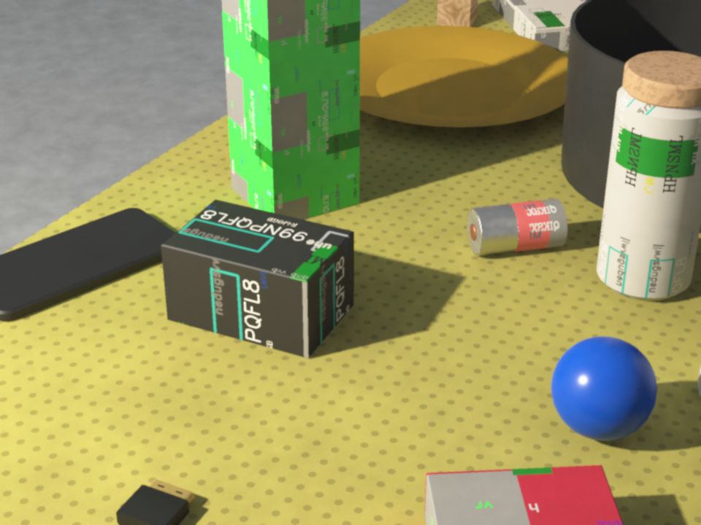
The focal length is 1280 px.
the ball est. width ... 55 millimetres
object width the box at <259, 276> ... 84 millimetres
the box at <259, 276> distance from viewpoint ... 756 millimetres
farther from camera (the jar vs the ball) ... the jar
the plug depth value ... 647 millimetres
